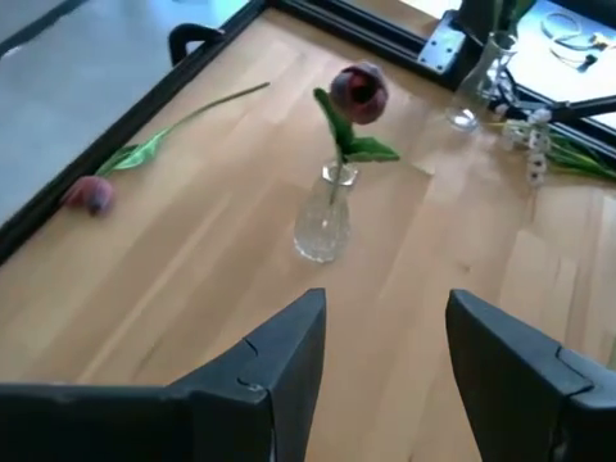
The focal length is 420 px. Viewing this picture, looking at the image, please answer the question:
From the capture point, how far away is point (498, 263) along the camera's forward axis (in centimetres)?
54.2

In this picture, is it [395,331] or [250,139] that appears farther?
[250,139]

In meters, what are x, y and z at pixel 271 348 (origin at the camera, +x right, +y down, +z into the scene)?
(-0.006, 0.020, 0.073)

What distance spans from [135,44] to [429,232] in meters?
1.847

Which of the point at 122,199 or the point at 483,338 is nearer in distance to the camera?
the point at 483,338

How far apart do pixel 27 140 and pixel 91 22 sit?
2.295ft

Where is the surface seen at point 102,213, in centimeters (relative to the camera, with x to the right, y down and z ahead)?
(-24.0, -2.0, 50.5)

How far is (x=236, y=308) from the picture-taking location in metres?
0.471

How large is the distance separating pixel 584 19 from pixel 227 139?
0.825 meters

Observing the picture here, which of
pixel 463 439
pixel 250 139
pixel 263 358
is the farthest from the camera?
pixel 250 139

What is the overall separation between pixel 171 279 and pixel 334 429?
0.240 m

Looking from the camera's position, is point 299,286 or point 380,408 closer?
point 380,408

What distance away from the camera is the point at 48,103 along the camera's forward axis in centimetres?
169.1

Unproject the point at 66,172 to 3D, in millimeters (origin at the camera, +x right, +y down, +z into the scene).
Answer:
(-281, -68, 506)

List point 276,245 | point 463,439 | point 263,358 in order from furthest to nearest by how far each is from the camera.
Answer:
1. point 276,245
2. point 463,439
3. point 263,358

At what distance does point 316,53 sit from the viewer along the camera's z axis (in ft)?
2.288

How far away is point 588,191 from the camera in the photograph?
24.66 inches

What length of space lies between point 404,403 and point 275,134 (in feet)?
1.288

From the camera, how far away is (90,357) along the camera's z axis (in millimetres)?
429

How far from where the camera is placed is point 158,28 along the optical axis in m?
1.978

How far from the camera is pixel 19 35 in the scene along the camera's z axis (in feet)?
6.050

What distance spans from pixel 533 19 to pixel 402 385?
2.686 feet

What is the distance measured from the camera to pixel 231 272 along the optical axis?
49.0cm
